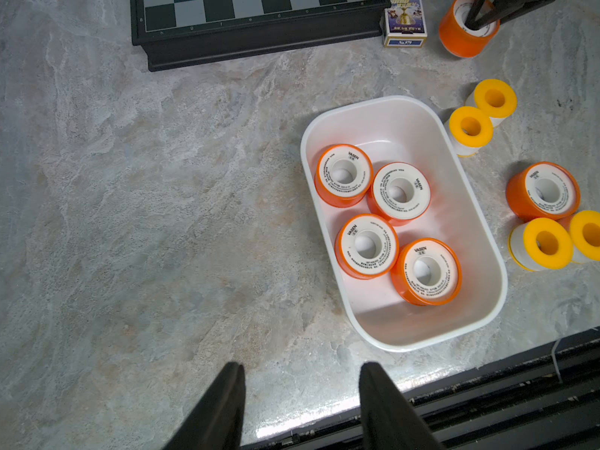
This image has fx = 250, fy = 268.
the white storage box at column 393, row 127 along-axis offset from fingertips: 279 mm
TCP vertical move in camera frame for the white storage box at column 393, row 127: up
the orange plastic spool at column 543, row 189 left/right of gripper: right
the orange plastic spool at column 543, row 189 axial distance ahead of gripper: 252 mm
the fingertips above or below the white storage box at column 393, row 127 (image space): below
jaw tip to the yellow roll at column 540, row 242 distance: 367 mm
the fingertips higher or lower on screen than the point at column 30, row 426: higher
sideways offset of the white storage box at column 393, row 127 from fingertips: 115 mm to the right
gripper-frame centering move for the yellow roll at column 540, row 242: 295 mm to the right and 67 mm down
